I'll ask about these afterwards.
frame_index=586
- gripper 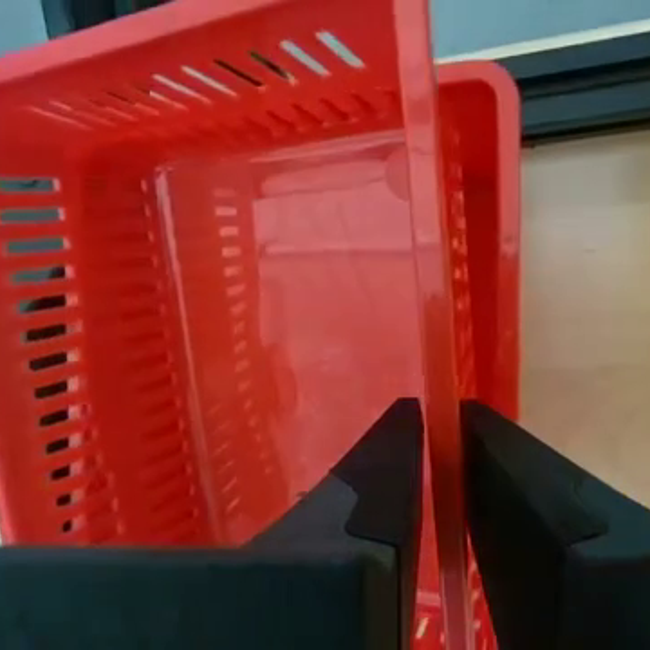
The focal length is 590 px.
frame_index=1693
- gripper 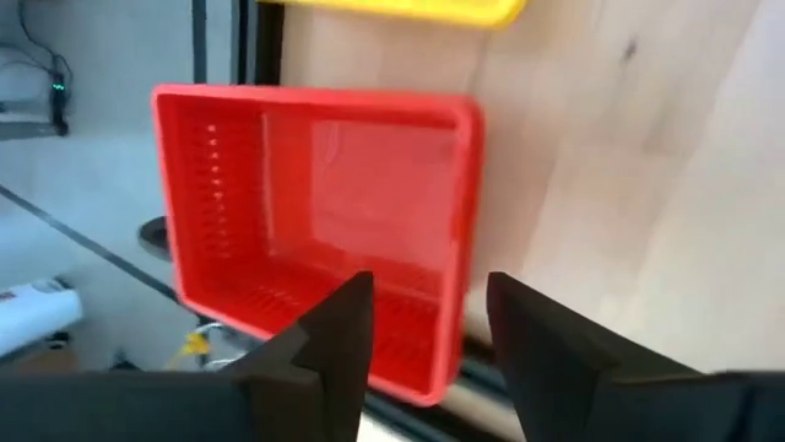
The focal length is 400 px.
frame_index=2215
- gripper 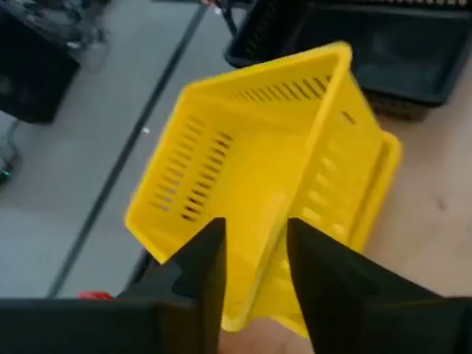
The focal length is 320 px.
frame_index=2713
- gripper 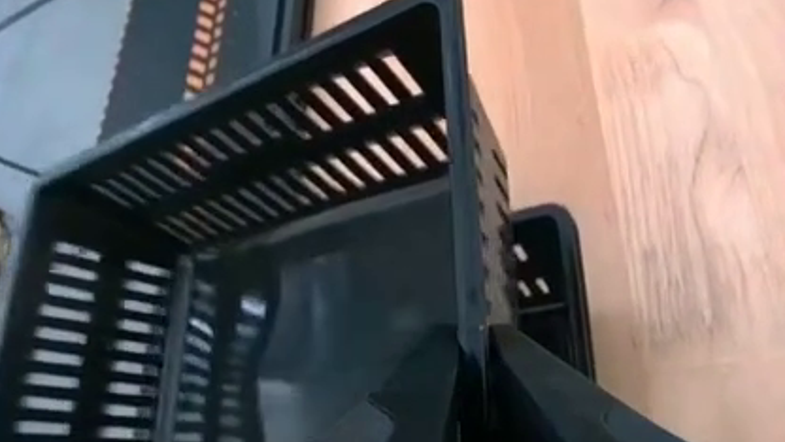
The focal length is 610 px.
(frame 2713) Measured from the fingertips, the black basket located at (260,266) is 0.114 meters away.
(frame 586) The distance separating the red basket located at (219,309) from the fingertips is 0.095 meters.
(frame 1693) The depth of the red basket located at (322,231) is 0.240 meters.
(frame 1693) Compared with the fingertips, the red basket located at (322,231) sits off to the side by 0.055 meters to the left.
